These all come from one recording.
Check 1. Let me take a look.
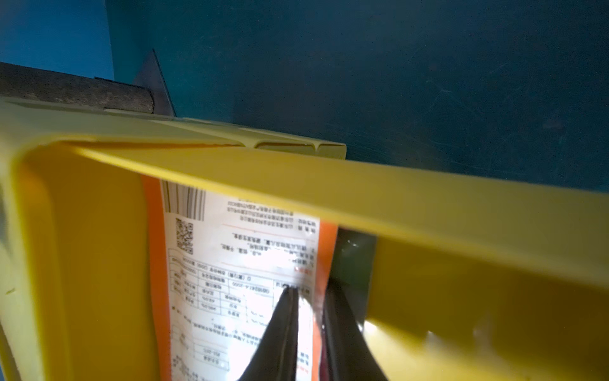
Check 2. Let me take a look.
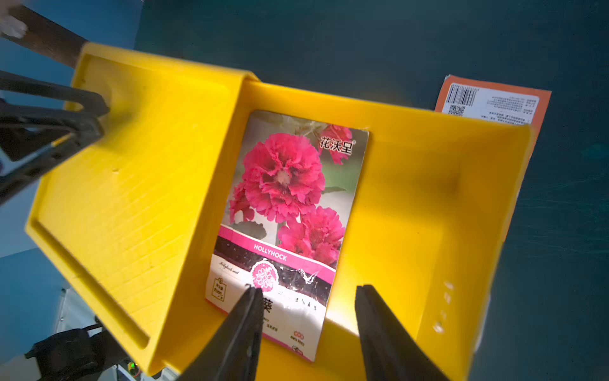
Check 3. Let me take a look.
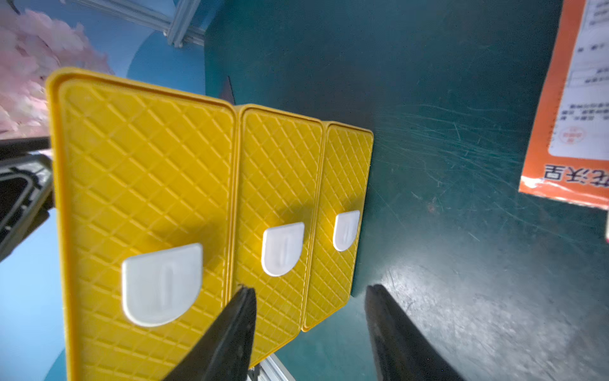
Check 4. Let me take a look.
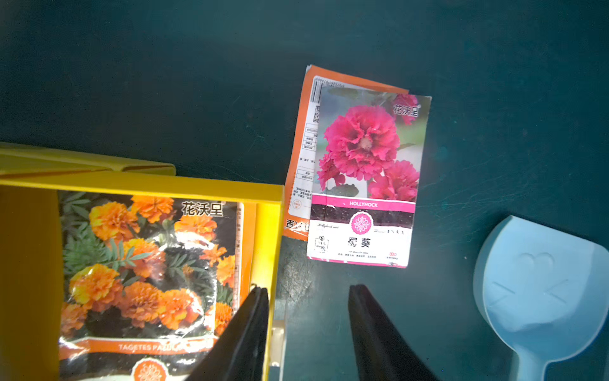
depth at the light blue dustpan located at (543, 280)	251 mm
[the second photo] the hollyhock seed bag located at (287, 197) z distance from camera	172 mm
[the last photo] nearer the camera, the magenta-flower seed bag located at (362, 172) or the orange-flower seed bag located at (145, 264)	The orange-flower seed bag
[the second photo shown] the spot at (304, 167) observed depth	169 mm
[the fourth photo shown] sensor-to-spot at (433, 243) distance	246 mm
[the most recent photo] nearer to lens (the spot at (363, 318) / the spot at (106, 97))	The spot at (363, 318)
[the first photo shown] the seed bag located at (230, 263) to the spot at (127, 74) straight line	609 mm
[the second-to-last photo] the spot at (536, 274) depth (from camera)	138 mm
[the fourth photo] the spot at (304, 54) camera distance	223 mm
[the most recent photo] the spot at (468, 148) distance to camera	237 mm
